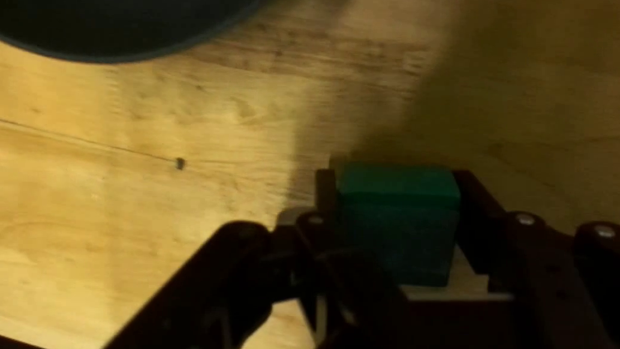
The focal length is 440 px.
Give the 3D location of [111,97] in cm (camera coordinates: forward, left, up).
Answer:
(22.1, 9.9, 3.8)

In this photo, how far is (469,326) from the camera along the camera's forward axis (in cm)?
8.6

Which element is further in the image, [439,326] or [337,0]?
[337,0]

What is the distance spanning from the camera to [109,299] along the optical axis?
0.262 m

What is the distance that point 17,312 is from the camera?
0.284 metres

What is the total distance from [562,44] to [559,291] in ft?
0.386

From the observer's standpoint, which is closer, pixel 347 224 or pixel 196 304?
pixel 196 304

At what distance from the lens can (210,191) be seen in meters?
0.224

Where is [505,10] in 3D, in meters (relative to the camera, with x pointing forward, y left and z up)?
(0.168, -0.075, 0.063)

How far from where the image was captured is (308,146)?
204 millimetres

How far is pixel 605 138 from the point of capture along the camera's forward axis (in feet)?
0.568

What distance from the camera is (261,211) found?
0.220 meters

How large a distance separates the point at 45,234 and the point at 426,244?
0.222m

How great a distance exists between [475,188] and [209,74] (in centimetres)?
12.8

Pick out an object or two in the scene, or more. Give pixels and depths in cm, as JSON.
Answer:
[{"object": "block", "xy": [399, 231], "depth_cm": 15.2}]

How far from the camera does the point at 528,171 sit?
184mm

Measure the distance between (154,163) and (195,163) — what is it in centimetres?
2.3

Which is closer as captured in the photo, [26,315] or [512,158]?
[512,158]
